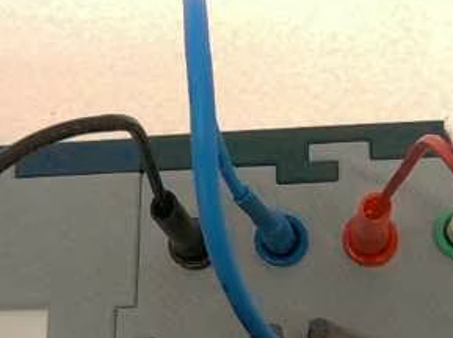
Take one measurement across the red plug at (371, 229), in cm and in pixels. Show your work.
Actual size ~ 1.2 cm
Edge pixels: (344, 229), (395, 229)
Apparent size = 395 - 344 = 51 px
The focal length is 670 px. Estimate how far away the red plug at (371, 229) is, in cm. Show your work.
Depth = focal length * actual size / apparent size = 670 * 1.2 / 51 = 15.8 cm
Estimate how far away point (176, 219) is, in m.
0.150
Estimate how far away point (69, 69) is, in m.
0.295
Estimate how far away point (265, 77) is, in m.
0.282
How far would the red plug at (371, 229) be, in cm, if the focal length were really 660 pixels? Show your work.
Depth = focal length * actual size / apparent size = 660 * 1.2 / 51 = 15.5 cm
